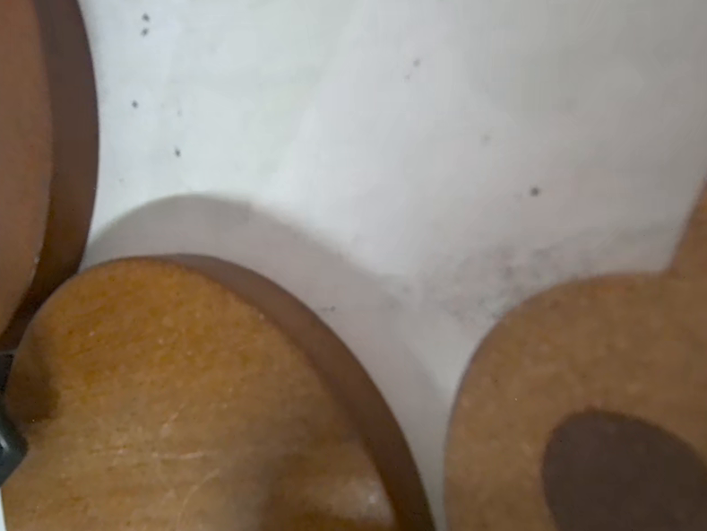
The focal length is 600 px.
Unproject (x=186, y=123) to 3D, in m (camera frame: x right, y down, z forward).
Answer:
(-0.033, -0.025, 0.116)

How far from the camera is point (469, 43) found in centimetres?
8.9

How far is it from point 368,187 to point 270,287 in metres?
0.02

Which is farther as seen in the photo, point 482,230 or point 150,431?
point 150,431

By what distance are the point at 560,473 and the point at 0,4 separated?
135mm

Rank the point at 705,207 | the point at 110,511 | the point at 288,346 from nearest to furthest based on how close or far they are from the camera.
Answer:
the point at 705,207 < the point at 288,346 < the point at 110,511

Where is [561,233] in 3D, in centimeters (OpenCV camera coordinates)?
(2.7, -0.3, 8.4)

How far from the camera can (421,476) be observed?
0.09 meters

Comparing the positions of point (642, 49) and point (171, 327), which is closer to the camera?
point (642, 49)

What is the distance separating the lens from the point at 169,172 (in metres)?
0.12

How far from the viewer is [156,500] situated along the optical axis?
11.0cm

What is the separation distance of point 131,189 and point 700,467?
0.11 metres

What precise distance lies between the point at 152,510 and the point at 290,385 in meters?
0.04

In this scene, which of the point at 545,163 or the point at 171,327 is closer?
the point at 545,163

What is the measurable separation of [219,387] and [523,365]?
0.163 ft

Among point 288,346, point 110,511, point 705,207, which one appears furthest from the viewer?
point 110,511

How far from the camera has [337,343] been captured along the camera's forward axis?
0.10 metres

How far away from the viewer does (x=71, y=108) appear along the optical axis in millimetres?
123

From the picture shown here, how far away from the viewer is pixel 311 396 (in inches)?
3.60

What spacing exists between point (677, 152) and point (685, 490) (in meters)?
0.04

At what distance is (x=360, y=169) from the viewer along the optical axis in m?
0.10

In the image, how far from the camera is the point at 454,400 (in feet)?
0.29

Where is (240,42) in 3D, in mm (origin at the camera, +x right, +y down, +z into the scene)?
(-21, -36, 108)
